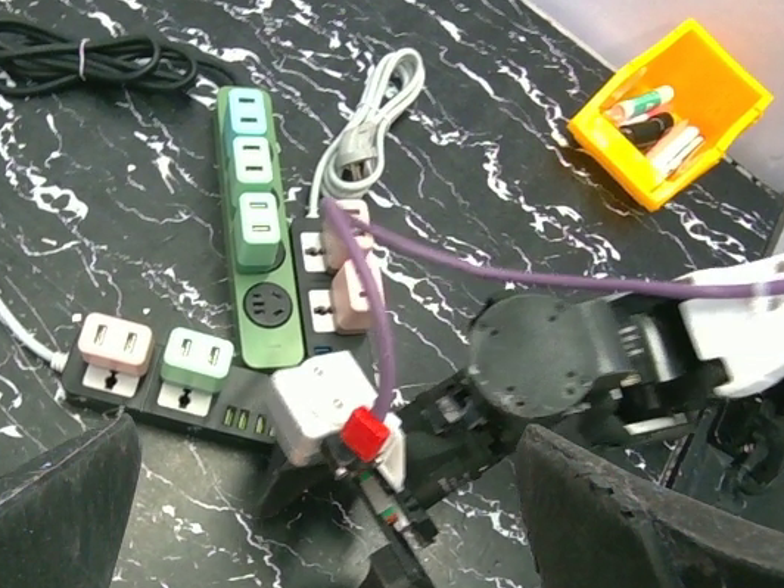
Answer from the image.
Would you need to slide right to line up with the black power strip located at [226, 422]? no
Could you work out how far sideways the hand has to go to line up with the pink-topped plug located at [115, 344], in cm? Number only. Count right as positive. -12.7
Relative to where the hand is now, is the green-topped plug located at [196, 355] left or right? left
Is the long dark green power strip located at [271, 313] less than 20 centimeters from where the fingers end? no
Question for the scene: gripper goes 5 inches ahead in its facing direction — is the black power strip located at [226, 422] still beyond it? yes
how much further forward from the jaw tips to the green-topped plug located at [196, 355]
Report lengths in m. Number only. 0.169
